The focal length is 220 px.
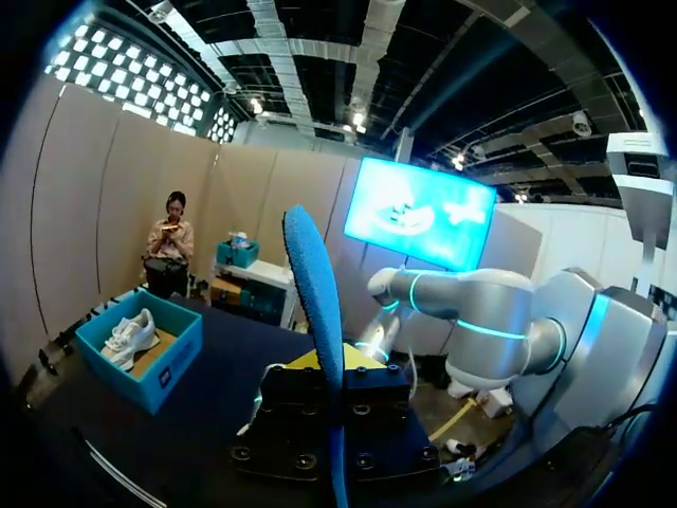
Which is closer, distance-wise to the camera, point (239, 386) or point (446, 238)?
point (239, 386)

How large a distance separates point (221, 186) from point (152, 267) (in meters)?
1.322

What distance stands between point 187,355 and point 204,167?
2502 mm

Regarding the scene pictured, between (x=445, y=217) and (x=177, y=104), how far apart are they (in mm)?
6403

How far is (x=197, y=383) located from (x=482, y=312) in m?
0.736

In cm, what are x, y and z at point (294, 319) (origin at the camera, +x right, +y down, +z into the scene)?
(-43.7, 62.0, 223.5)

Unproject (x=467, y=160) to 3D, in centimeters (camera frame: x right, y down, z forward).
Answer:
(405.9, -308.0, 563.1)

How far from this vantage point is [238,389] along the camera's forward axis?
0.551 metres

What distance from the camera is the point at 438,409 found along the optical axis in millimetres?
1548

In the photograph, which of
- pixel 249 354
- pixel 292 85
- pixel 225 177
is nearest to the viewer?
pixel 249 354

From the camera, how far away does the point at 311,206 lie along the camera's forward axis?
218.8 cm

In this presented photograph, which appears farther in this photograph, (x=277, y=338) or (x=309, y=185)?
(x=309, y=185)

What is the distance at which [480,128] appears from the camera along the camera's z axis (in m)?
4.187

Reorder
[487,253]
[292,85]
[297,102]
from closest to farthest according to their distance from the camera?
[487,253] → [292,85] → [297,102]

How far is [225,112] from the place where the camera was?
5.547 m

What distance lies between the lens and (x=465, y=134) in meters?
4.458

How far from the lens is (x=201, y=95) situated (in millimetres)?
4227

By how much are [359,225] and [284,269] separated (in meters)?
0.806

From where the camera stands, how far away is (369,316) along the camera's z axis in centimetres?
222.8

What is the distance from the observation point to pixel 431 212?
1431mm

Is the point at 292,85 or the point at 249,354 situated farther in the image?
the point at 292,85

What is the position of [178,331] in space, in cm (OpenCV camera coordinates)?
(-58.4, 26.8, 64.2)

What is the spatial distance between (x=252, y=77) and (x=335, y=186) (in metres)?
5.469
